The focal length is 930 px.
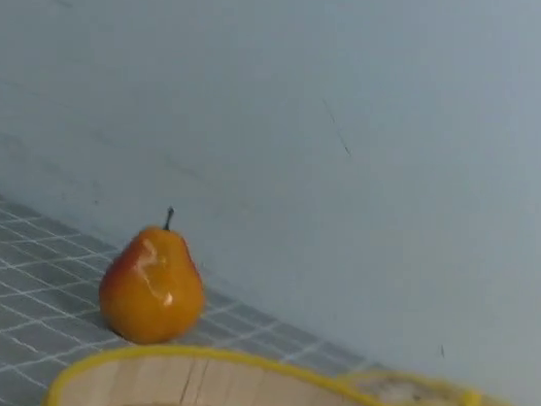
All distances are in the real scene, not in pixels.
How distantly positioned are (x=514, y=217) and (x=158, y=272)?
304 mm

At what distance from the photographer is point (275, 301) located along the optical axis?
89.7 centimetres

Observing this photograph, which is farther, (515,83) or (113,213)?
(113,213)

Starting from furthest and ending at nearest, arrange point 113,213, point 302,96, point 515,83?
point 113,213, point 302,96, point 515,83

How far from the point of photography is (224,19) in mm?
885

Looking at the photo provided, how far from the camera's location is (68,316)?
2.574ft

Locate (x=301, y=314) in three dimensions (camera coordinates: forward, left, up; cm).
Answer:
(88.6, -2.9, -10.7)

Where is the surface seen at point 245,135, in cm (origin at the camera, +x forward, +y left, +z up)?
(89.1, 2.3, 6.3)

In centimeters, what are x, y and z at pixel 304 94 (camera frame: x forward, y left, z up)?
(85.9, -3.1, 9.9)

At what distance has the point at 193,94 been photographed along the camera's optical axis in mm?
910

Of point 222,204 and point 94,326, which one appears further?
point 222,204

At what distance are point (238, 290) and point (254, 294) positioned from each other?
0.054ft

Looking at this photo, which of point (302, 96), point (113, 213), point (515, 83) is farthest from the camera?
point (113, 213)

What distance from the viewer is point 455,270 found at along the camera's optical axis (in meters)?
0.817

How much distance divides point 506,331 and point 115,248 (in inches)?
15.91

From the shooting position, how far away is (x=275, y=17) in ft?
2.826

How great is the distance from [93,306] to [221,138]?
201 mm

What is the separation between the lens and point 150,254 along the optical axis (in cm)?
74.0

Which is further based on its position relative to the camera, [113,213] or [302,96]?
[113,213]

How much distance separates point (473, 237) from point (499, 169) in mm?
64

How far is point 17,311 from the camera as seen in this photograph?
766 millimetres

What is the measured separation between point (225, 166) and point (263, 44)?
0.395 ft

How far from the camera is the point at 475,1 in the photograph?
2.545ft
